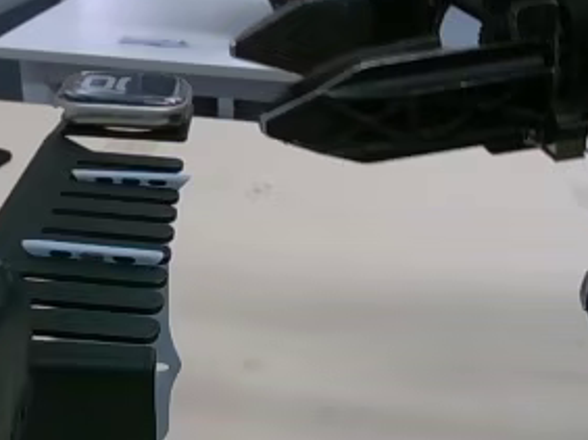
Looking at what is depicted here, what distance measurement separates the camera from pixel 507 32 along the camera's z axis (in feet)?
0.792

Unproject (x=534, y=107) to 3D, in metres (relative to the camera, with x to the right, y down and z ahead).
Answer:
(0.068, -0.033, 0.243)

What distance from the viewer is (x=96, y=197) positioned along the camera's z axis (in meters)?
0.202

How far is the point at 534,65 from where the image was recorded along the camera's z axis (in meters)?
0.236

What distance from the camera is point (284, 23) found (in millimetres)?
284

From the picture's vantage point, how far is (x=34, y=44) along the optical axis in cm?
88.8

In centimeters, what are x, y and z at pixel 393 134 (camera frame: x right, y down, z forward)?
(2.7, -2.4, 23.5)

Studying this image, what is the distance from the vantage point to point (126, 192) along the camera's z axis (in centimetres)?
20.3

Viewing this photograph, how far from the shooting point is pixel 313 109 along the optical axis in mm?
228

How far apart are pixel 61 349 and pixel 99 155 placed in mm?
78

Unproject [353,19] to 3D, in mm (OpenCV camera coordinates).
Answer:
(19, -68, 283)

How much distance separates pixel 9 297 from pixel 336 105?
0.151 m

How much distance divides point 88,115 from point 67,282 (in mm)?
75

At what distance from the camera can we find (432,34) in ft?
0.937

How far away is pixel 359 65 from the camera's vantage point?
225mm
